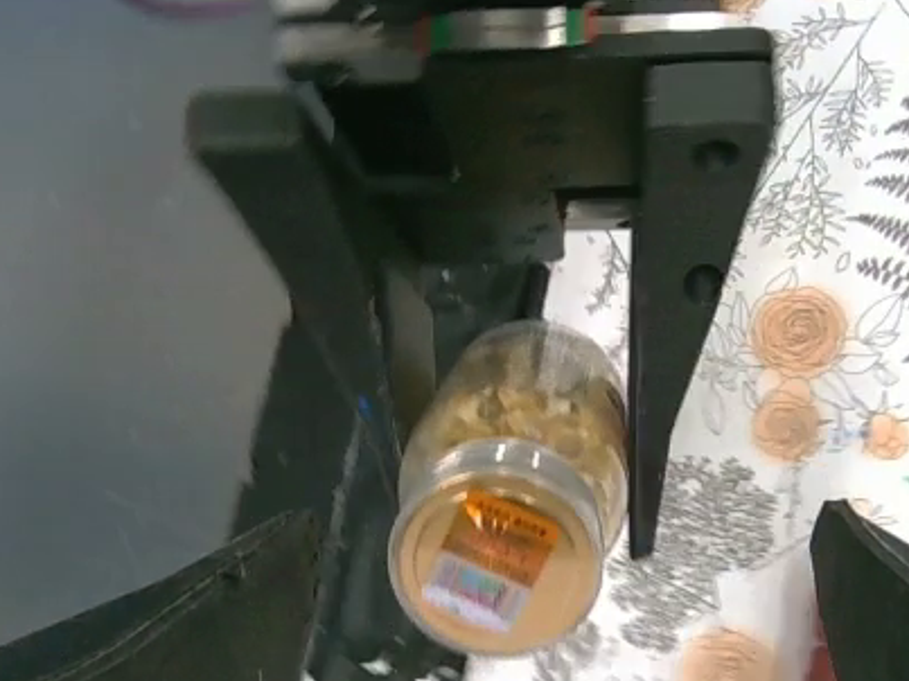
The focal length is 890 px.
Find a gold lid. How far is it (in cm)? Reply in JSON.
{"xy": [497, 571], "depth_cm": 16.2}
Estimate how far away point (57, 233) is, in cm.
49.2
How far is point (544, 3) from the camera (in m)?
0.150
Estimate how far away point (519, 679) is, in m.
0.368
